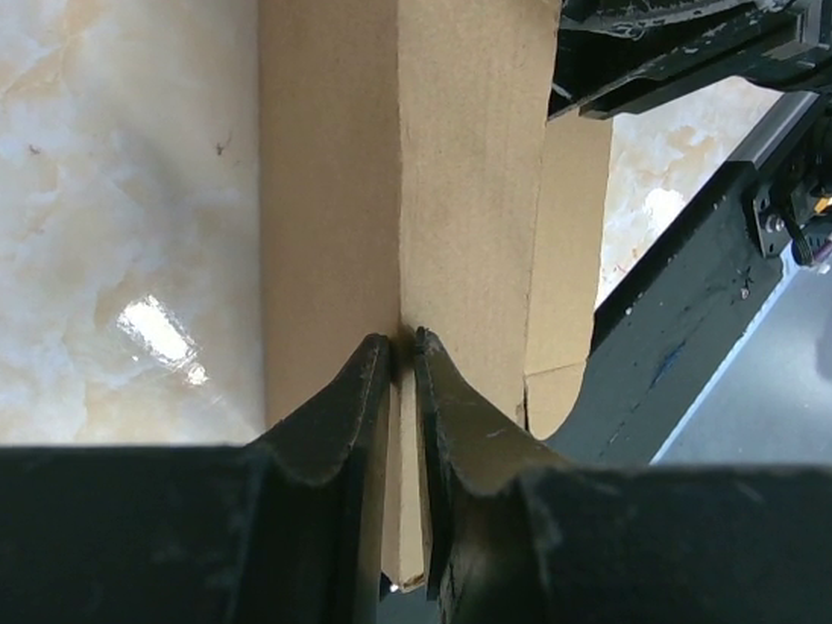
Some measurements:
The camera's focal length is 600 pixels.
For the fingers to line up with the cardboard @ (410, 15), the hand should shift 0.2 cm right.
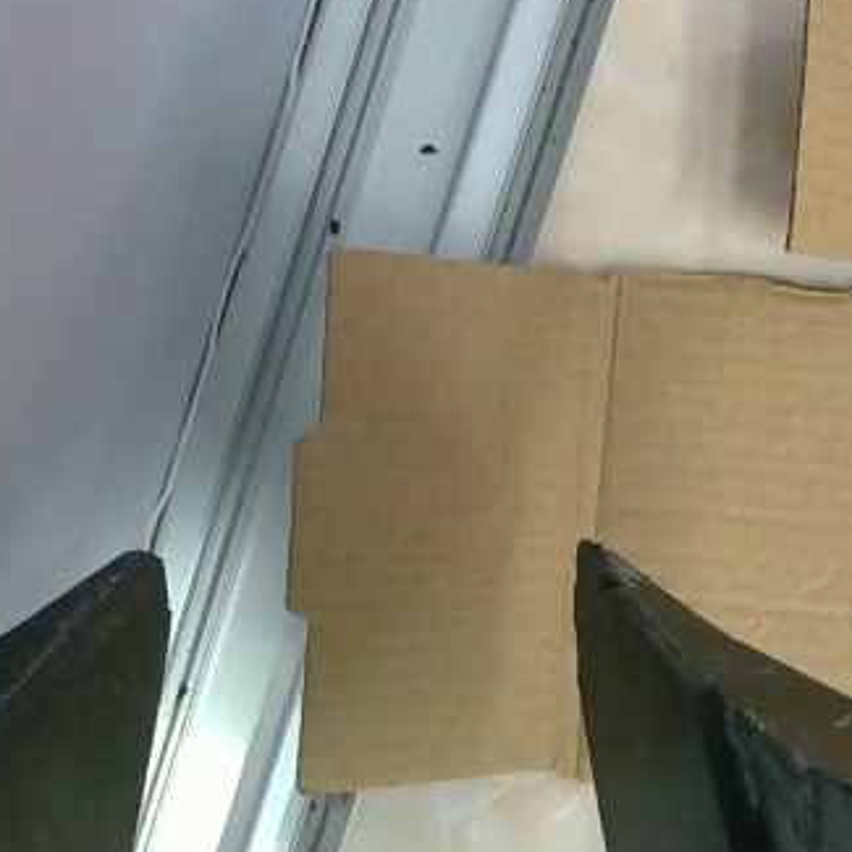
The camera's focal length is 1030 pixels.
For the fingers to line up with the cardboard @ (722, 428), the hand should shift 6.1 cm right.
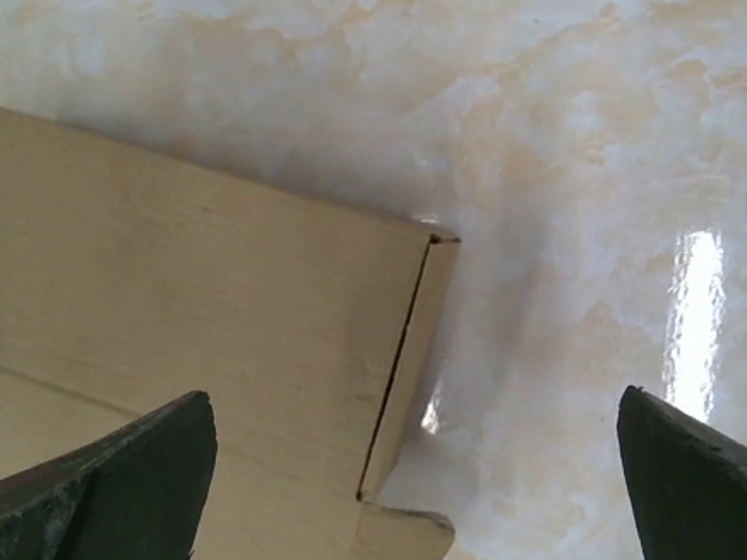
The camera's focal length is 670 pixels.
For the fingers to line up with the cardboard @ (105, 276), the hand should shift 11.0 cm left.
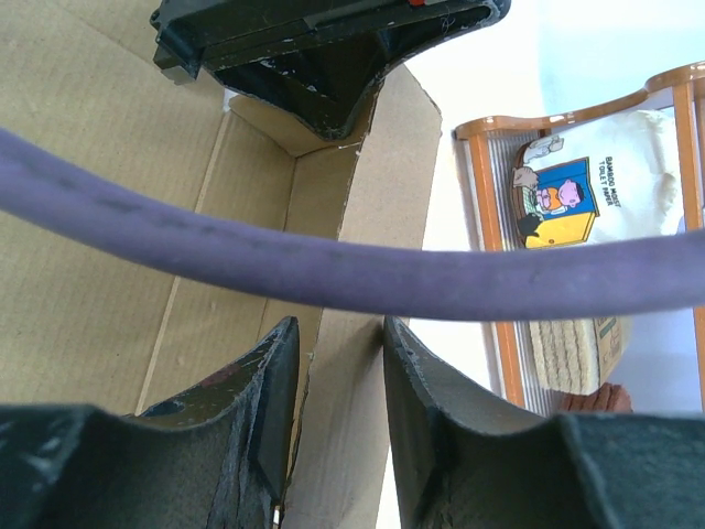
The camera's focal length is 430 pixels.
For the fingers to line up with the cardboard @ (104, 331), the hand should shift 9.4 cm left.
